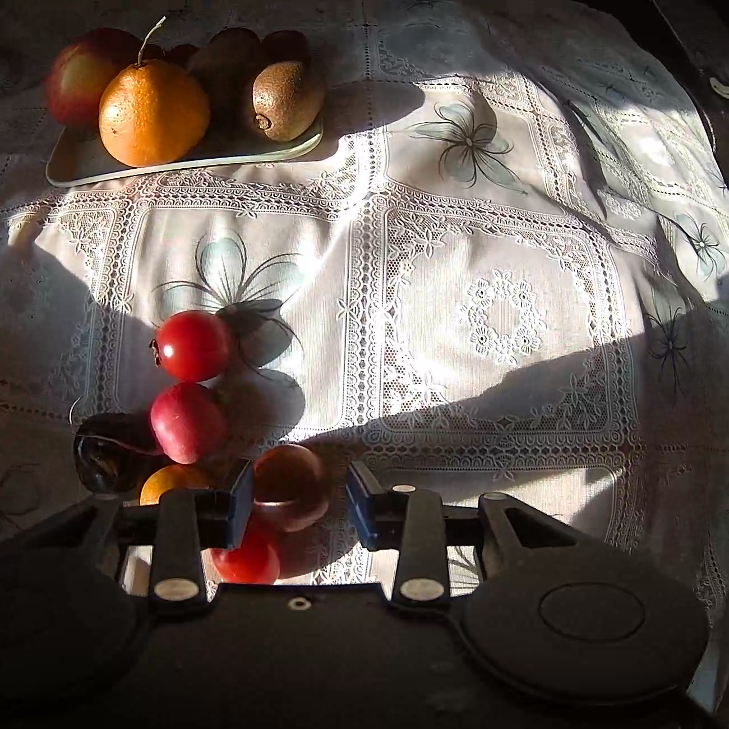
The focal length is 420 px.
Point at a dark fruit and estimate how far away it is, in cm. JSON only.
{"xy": [107, 457], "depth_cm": 16.7}
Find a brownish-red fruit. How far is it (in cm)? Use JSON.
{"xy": [290, 487], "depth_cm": 14.2}
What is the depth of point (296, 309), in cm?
18.7
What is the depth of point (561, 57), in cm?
33.6
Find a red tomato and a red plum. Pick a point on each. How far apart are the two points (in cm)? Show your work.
Red tomato: pixel (194, 345), depth ≈ 17.3 cm
Red plum: pixel (188, 422), depth ≈ 16.7 cm
Offset in the image plane ≈ 3.2 cm
Depth offset = 17.3 − 16.7 = 0.6 cm
Straight-line distance = √(offset in the image plane² + depth offset²) = √(3.2² + 0.6²) = 3.3 cm
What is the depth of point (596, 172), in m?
0.237
